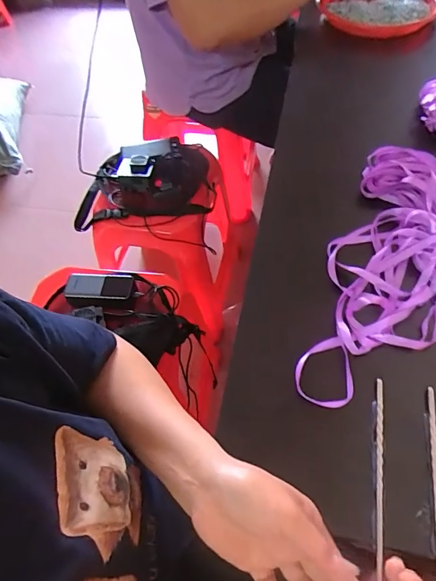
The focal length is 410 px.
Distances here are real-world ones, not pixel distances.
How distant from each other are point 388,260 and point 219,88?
81.8 cm

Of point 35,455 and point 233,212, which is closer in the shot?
point 35,455

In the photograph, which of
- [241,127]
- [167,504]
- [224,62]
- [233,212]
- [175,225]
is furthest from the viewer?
[233,212]

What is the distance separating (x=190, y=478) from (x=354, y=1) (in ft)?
3.263

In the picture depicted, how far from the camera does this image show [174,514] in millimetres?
436

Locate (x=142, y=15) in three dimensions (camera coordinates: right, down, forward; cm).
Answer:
(-17.9, -65.6, 97.7)

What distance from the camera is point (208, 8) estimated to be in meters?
0.840

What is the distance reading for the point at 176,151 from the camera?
104.5cm

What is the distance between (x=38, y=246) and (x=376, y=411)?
1.666 meters

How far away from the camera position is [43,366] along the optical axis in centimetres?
31.1

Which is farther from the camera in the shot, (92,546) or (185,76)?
(185,76)

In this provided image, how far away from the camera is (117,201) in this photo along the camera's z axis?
1.000 meters

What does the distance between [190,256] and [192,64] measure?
0.494m

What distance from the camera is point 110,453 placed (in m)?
0.338

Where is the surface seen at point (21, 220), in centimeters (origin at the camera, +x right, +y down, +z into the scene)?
(-85.1, -30.4, 176.8)

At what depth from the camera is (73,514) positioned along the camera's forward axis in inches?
11.01

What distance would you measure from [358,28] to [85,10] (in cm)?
198.7

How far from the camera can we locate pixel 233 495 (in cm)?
30.5

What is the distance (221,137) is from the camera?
5.111 feet

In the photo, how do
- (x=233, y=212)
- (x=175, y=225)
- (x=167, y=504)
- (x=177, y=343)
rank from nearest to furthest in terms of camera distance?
(x=167, y=504), (x=177, y=343), (x=175, y=225), (x=233, y=212)

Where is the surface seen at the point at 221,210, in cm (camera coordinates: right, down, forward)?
(1.2, -27.7, 141.7)

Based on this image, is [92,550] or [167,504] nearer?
[92,550]

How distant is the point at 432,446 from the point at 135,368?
29.5 cm
